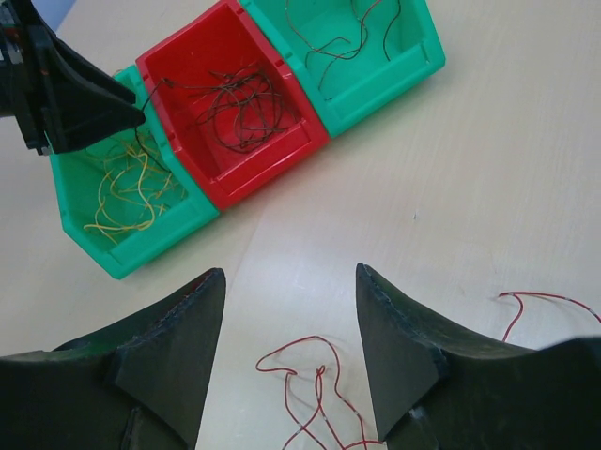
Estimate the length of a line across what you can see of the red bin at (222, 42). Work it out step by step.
Actual size ≈ 11.8 cm
Edge pixels: (170, 140), (286, 63)
Size in the image = √((286 - 170)² + (140 - 63)²) = 139 px
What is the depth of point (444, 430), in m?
0.063
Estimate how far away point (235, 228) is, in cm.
36.1
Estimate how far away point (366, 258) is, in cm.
31.0
